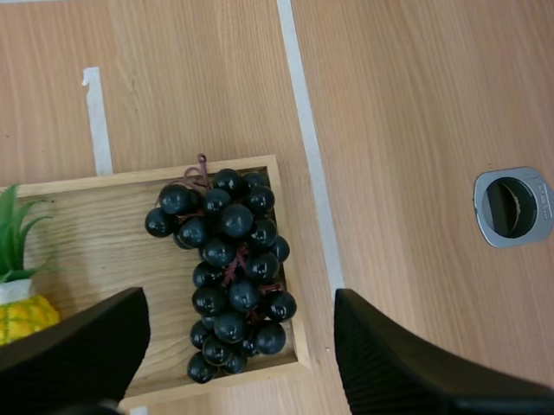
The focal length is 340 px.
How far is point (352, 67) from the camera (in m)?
0.289
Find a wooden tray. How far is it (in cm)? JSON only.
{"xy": [97, 238], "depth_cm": 24.3}
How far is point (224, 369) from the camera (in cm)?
22.9
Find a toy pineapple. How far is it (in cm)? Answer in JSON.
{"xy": [28, 313], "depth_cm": 19.5}
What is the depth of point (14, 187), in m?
0.192
